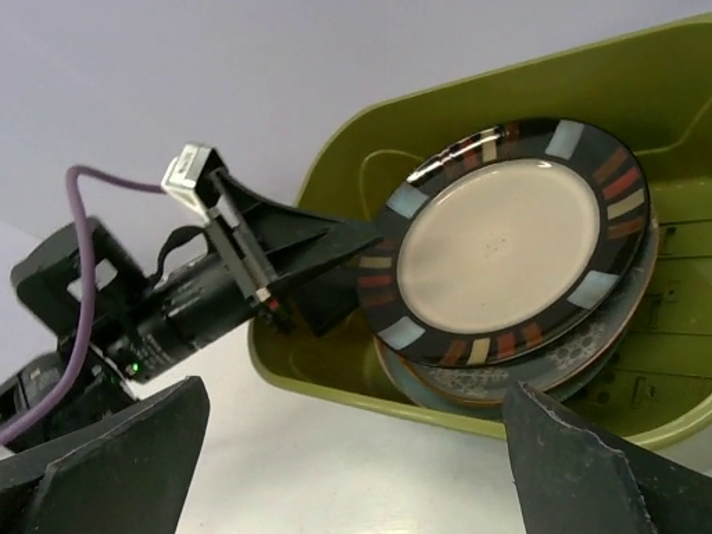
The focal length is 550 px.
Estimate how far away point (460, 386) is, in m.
0.38
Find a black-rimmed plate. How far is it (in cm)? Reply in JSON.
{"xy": [514, 229], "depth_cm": 41.3}
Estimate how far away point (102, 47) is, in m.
0.63
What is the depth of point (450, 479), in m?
0.49
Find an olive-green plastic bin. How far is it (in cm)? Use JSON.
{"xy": [705, 95], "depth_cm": 36.0}
